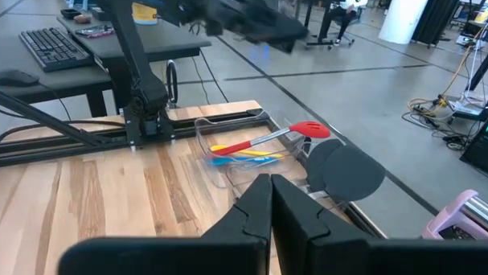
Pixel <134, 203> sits 561 mm from the camera.
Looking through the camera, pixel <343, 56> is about 4964 mm away.
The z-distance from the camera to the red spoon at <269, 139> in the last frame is 675 mm.
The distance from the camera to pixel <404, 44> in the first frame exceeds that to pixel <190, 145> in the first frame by 5172 mm.
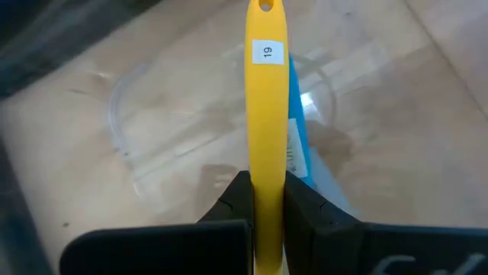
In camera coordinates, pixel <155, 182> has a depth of 136 mm.
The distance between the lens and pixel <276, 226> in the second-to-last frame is 85 mm.
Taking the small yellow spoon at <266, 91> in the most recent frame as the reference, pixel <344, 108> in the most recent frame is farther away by 38 mm.
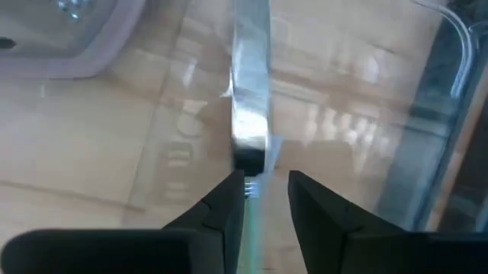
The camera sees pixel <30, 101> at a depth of 113 mm.
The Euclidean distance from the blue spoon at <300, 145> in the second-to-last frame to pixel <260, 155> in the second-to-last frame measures 23 mm.
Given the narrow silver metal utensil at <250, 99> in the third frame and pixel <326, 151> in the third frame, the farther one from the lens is pixel <326, 151> in the third frame.
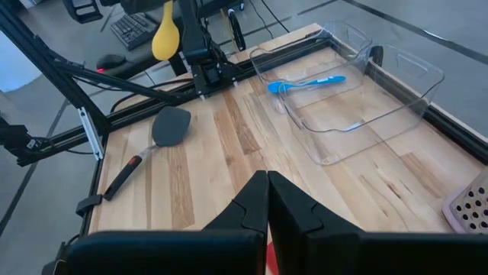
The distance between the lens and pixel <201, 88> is 750 mm.
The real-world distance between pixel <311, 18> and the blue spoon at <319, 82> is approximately 2712 mm.
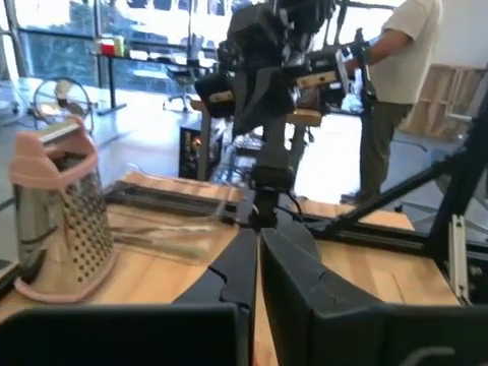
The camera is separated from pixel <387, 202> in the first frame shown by 1871 mm.
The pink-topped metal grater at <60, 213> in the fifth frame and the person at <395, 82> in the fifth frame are 1887 mm apart.
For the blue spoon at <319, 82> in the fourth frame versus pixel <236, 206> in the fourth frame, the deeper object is the blue spoon at <319, 82> in the fourth frame.
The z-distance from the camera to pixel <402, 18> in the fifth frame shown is 1716 mm.
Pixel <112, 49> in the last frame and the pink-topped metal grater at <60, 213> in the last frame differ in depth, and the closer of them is the pink-topped metal grater at <60, 213> in the last frame.
